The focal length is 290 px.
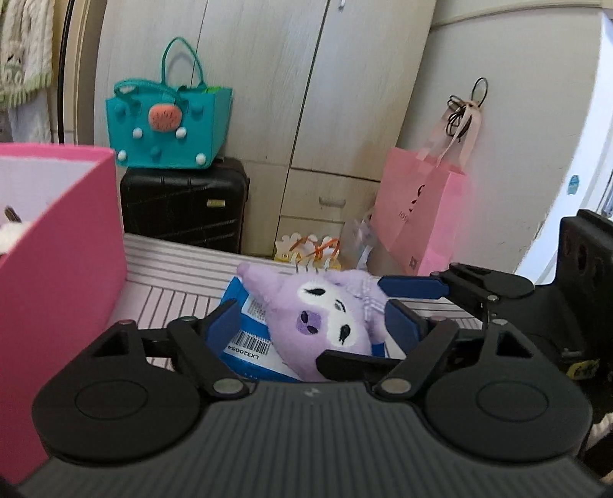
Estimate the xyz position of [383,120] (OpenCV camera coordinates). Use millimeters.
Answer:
(246, -387, 880)

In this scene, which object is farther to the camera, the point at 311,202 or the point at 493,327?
the point at 311,202

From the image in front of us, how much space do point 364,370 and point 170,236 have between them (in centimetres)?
72.2

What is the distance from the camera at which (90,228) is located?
0.133 meters

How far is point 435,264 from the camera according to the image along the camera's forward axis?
23.68 inches

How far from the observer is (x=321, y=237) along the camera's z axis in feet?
3.633

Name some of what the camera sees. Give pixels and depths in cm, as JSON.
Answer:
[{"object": "desk", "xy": [172, 275], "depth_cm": 22.6}, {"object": "blue packet", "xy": [249, 344], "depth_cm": 17.1}, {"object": "purple plush", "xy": [326, 318], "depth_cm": 16.1}]

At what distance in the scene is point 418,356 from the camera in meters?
0.072

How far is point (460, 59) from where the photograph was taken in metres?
0.612

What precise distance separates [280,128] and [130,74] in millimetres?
526

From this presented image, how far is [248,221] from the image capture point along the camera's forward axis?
101.7 cm

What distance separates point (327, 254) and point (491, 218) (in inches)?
25.40

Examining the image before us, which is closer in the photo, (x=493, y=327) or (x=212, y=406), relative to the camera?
(x=212, y=406)

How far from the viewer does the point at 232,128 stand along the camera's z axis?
0.818 m

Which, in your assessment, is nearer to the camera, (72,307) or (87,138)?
(72,307)

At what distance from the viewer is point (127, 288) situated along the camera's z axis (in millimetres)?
199

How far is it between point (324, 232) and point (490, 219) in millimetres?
683

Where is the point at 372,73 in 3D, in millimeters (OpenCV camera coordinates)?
(198, -513, 783)
